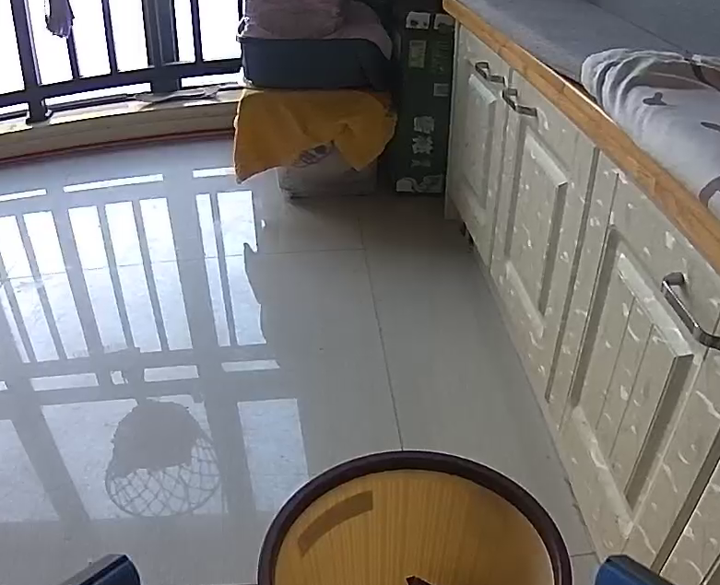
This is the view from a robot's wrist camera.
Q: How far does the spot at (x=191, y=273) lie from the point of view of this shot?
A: roughly 138.5 centimeters
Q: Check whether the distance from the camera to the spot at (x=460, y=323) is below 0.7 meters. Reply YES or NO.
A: NO
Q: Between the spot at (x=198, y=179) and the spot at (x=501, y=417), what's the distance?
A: roughly 111.9 centimeters
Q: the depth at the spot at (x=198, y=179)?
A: roughly 178.9 centimeters
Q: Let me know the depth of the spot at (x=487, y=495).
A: roughly 58.2 centimeters
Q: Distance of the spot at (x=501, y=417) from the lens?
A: roughly 101.7 centimeters
